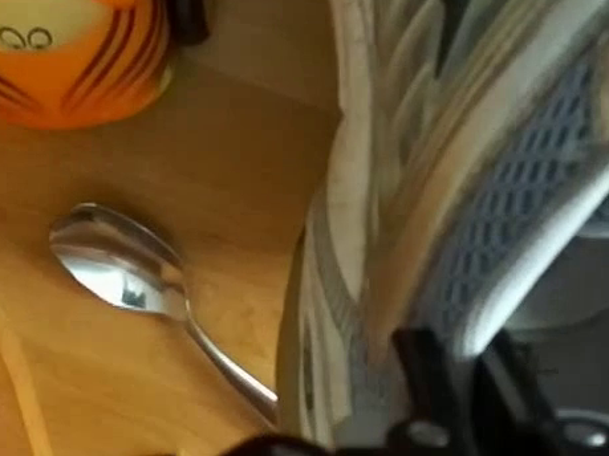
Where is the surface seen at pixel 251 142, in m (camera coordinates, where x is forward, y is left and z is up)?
(0.376, 0.021, 0.033)

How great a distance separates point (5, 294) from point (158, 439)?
0.313ft

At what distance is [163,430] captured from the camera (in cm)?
43.5

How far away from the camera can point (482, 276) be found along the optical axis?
6.08 inches

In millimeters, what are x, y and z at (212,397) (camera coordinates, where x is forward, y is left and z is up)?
(426, 41, -75)

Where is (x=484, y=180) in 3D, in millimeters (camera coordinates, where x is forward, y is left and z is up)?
(157, -29, 7)

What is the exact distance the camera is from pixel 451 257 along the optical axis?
0.158 meters

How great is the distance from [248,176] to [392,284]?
0.221 metres

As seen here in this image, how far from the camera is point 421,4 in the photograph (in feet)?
0.596

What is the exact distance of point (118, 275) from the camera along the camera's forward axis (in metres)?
0.385

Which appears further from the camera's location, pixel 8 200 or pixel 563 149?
pixel 8 200

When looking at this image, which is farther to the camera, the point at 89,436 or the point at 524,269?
the point at 89,436

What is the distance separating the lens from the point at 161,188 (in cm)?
38.5

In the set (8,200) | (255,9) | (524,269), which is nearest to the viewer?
(524,269)

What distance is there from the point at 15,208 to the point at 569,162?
28.7cm

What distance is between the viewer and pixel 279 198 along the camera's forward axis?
385mm

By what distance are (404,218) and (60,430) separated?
1.028 ft

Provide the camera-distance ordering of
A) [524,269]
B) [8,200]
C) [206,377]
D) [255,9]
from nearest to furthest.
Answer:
[524,269] < [255,9] < [8,200] < [206,377]

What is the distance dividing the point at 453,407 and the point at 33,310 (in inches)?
12.05

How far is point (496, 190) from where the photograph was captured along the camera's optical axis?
0.156 meters

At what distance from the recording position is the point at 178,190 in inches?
15.19

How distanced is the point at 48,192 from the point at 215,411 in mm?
122

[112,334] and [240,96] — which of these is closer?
[240,96]
